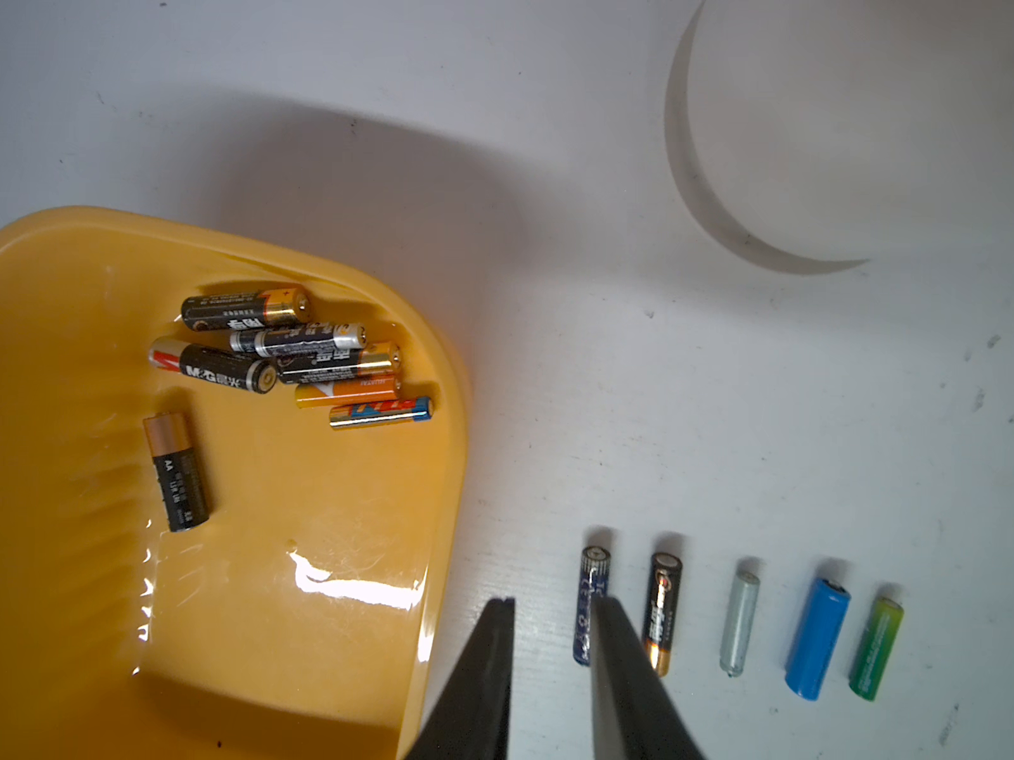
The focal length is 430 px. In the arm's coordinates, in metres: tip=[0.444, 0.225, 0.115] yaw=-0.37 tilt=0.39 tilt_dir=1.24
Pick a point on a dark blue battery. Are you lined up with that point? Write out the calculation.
Dark blue battery: at (592, 579)
Spot straight below the gripper: (550, 478)
Gap right in the picture ≈ 0.018 m
Gap up in the picture ≈ -0.039 m
Picture right, in the arm's axes = (cos(yaw), sin(yaw)) = (cos(-0.37), sin(-0.37)) = (0.932, -0.362)
Picture up, in the arm's axes = (-sin(yaw), cos(yaw)) = (0.362, 0.932)
Move = gap right × picture right + gap up × picture up = 0.018 × (0.932, -0.362) + (-0.039) × (0.362, 0.932) = (0.003, -0.043) m
New position = tip + move = (0.444, 0.225) + (0.003, -0.043) = (0.447, 0.182) m
Distance to move = √(0.003² + (-0.043)²) = 0.043 m
Lined up (within 0.02 m)? 0.043 ≥ 0.02, so no
